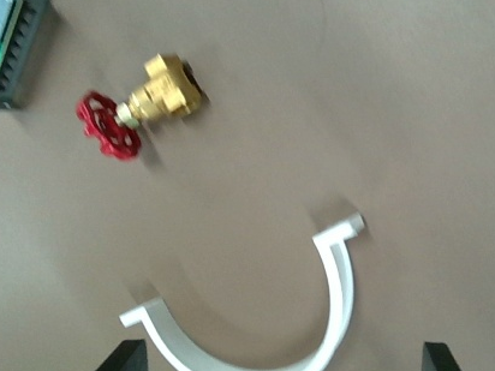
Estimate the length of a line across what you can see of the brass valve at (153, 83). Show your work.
Actual span ≈ 3.5 cm
Edge pixels: (148, 62), (161, 116)
Span in the image = √((161 − 148)² + (116 − 62)²) = 56 px
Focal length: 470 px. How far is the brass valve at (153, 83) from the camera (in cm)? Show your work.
Distance from the camera = focal length × actual span ÷ span in the image = 470 × 3.5 ÷ 56 = 29.4 cm
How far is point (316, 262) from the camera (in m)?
0.309
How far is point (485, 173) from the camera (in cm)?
26.3
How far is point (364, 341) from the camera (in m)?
0.308
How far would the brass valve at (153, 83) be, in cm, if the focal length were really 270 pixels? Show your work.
Distance from the camera = focal length × actual span ÷ span in the image = 270 × 3.5 ÷ 56 = 16.9 cm
